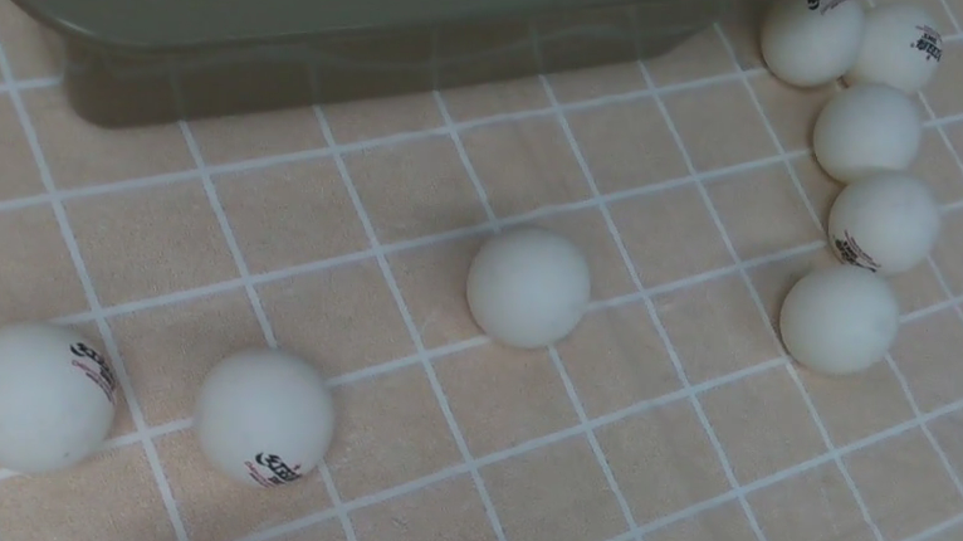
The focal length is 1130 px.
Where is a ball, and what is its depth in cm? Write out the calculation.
Pixel: (33, 389)
Edges: (34, 323), (34, 471)
Apparent size = 471 − 323 = 148 px
Actual size ≈ 3.8 cm
Depth = focal length × actual size ÷ apparent size = 1130 × 3.8 ÷ 148 = 29.0 cm
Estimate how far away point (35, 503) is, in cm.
31.6
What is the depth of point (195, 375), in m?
0.346
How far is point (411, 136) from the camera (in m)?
0.407
